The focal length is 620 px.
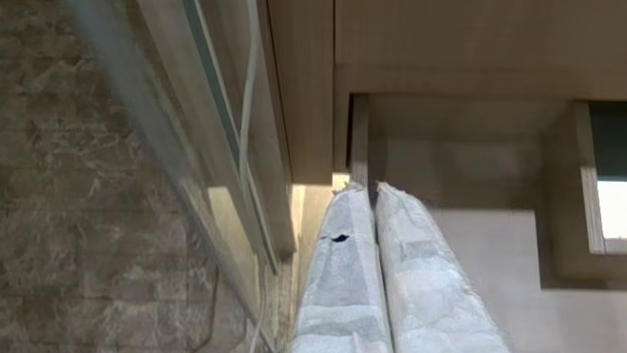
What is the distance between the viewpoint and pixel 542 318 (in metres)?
0.767

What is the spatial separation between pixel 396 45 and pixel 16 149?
0.823 meters

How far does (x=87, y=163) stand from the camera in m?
1.133

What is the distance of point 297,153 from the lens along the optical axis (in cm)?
82.8

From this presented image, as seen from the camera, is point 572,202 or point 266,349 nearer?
point 572,202

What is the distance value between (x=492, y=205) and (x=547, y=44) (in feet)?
0.912

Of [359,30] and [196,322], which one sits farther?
[196,322]

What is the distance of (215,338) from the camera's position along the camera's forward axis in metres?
0.999

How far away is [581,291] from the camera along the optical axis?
0.781 m

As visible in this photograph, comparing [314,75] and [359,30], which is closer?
[359,30]

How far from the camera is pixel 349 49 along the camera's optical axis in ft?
2.057

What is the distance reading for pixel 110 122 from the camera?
1.166 metres

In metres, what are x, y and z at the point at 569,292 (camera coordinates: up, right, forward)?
(-0.150, 0.325, 0.780)

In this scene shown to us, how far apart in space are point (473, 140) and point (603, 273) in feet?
0.809

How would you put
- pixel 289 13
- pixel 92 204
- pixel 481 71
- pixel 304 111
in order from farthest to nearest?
pixel 92 204 > pixel 304 111 > pixel 481 71 > pixel 289 13

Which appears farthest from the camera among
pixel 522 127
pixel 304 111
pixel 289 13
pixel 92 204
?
pixel 92 204

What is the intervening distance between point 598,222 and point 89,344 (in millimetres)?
775

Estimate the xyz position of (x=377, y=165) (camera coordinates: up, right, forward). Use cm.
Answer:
(1.3, 8.4, 85.4)

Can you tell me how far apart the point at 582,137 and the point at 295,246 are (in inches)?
19.37

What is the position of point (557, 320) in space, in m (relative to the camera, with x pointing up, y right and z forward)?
(-0.182, 0.305, 0.765)

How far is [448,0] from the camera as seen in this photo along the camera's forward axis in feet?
1.826

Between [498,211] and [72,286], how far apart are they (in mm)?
696

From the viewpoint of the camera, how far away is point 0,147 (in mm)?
1145
